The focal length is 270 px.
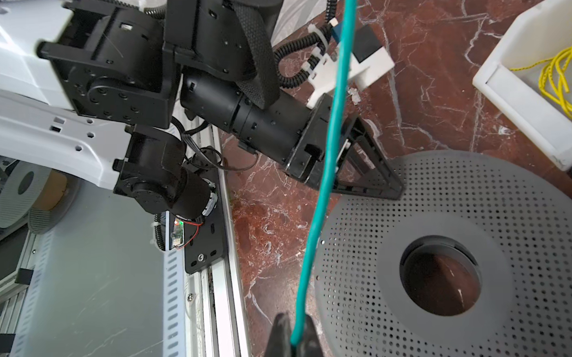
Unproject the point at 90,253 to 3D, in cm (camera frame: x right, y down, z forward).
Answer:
(-37.7, 13.5, 54.2)

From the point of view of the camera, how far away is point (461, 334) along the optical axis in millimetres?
188

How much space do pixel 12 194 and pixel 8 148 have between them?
0.556 m

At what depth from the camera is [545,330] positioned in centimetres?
17.0

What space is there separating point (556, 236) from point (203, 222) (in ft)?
1.271

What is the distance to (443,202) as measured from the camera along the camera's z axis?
0.226 metres

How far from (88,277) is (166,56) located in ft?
1.623

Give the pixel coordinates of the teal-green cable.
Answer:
[331,134]

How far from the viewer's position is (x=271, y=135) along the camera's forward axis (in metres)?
0.230

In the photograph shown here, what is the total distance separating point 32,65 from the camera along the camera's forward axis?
0.588 ft

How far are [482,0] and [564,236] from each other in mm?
332

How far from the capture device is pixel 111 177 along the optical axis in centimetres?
31.0

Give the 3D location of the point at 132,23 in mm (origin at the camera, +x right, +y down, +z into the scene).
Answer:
(-116, -109, 205)

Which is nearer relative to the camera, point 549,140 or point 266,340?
point 549,140

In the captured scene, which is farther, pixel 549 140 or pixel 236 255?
pixel 236 255

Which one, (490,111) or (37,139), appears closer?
(37,139)

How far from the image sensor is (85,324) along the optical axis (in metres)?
0.466

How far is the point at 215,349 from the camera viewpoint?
343mm
